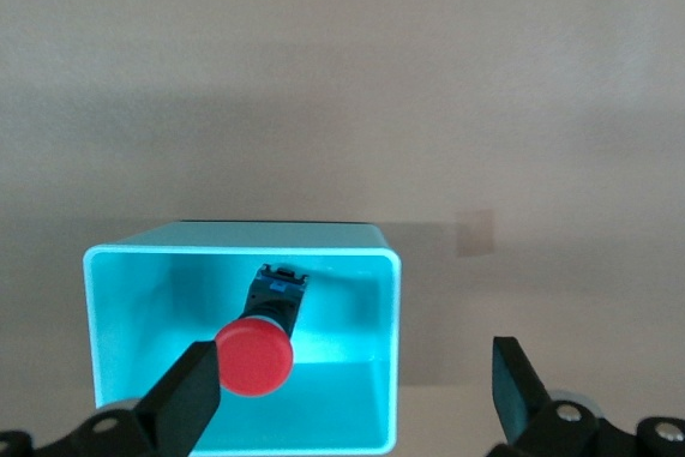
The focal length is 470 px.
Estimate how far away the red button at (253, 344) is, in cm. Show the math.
Real span ≈ 3.7 cm
Edges: (251, 316), (259, 396)
Apparent span = √((259 - 251)² + (396 - 316)²) = 80 px
Depth = focal length · real span / apparent span = 470 · 3.7 / 80 = 21.7 cm
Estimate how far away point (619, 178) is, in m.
0.287
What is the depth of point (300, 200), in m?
0.280
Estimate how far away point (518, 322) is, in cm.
30.0
